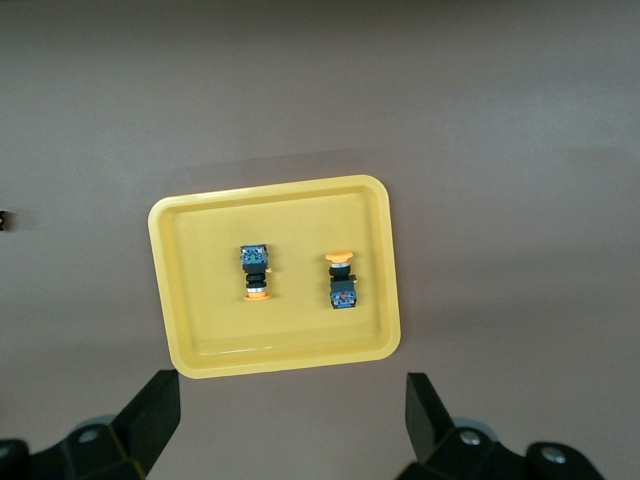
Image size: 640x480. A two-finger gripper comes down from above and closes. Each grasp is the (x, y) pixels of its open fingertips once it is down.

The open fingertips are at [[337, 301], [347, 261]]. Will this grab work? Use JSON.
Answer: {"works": false, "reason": "too_narrow"}

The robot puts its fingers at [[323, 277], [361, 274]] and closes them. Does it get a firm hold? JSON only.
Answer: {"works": true}

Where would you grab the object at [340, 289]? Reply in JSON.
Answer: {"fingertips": [[323, 280], [362, 276]]}

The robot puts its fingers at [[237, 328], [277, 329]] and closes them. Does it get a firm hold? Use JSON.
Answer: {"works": false, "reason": "misses"}

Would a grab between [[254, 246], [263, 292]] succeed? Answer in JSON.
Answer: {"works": false, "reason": "too_narrow"}

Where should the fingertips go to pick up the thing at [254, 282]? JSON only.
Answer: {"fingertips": [[239, 271], [278, 269]]}

